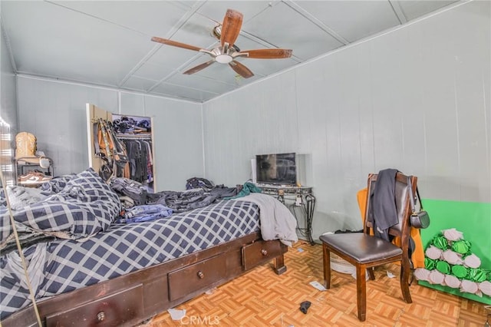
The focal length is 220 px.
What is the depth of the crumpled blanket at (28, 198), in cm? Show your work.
Endpoints: (8, 196), (46, 196)
Physical size ≈ 27.0 cm
Size in the image = 46 − 8 = 38 px
Depth = focal length × physical size / size in the image = 220 × 27.0 / 38 = 156.3 cm
